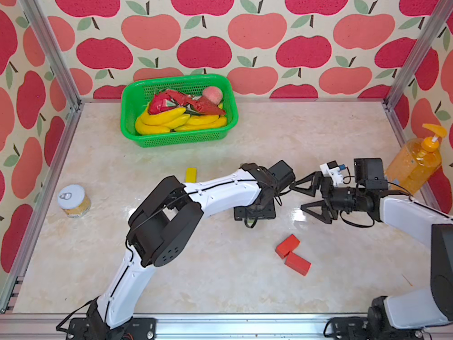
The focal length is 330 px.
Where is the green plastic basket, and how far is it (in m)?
(137, 92), 1.153 m
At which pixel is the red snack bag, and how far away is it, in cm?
(170, 100), 110.1 cm
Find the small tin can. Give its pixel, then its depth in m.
(73, 198), 0.918 m
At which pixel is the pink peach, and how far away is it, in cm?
(214, 93), 115.6 cm
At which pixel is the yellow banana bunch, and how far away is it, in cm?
(169, 121), 106.4 cm
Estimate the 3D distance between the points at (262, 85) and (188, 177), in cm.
45.6
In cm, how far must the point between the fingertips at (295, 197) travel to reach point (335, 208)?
11.0
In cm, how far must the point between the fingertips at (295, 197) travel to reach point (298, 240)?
11.6
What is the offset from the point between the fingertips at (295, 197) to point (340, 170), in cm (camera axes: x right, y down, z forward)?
11.4, -7.5, -1.2
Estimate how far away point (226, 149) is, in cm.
110.4
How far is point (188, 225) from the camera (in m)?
0.520
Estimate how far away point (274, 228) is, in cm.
92.0
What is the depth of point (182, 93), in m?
1.100
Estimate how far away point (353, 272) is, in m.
0.851
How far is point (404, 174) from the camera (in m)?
0.898
